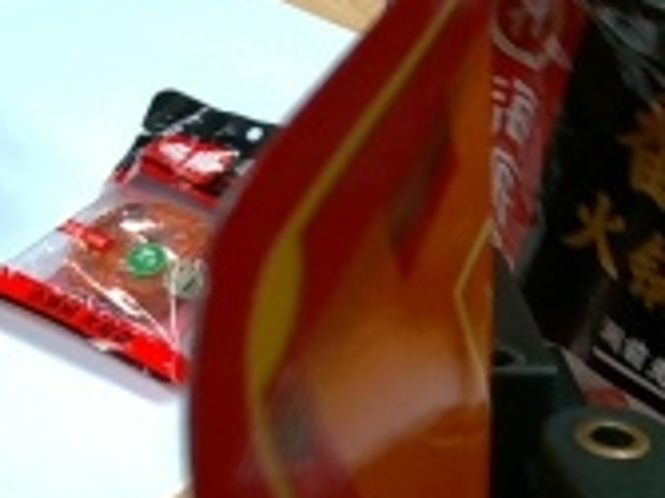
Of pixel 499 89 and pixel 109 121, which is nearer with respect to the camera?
pixel 499 89

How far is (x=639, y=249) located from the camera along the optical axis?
0.190 meters

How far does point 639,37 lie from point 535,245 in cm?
6.4

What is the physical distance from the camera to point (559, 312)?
21.3 centimetres

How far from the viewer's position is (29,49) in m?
0.552

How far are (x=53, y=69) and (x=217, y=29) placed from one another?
4.19 inches

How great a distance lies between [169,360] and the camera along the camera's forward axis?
33.7 cm

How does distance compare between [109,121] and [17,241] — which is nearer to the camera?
[17,241]

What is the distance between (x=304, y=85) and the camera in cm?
50.5

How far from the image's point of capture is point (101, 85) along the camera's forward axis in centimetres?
51.5

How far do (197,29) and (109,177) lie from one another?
17.6 cm

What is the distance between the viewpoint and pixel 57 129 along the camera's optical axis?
0.483m

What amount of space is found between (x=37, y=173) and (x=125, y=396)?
0.542 feet

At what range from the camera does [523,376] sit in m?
0.085

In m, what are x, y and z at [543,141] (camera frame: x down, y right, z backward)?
(-0.026, 0.051, -0.208)

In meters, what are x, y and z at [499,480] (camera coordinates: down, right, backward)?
(0.021, 0.015, -0.080)

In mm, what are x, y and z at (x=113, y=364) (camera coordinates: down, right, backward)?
(47, -88, -351)

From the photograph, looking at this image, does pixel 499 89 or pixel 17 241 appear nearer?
pixel 499 89

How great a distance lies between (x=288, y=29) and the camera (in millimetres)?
561

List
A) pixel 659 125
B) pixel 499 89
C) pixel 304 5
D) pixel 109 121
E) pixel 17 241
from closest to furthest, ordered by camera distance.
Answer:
pixel 659 125 < pixel 499 89 < pixel 17 241 < pixel 109 121 < pixel 304 5

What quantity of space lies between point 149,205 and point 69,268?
0.162 ft

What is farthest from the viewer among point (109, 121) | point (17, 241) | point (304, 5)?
point (304, 5)

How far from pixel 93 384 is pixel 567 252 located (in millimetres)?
210
